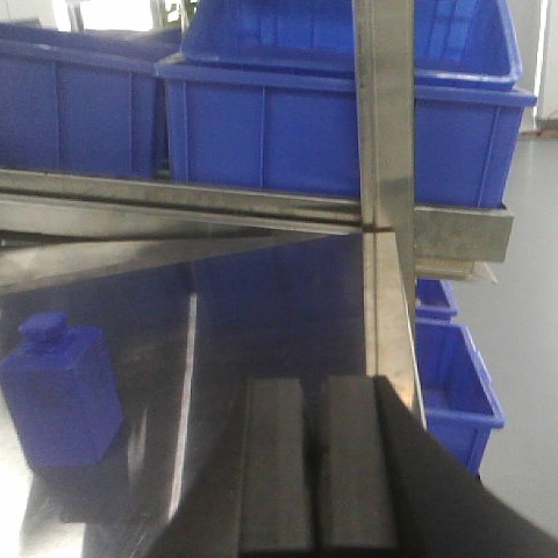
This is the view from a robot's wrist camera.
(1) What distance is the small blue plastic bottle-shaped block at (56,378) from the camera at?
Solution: roughly 32.1 cm
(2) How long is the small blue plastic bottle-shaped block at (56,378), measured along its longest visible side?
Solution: roughly 9.2 cm
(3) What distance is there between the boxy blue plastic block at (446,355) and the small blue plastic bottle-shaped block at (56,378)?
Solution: roughly 106.9 cm
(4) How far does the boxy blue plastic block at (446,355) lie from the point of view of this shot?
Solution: roughly 128.4 cm
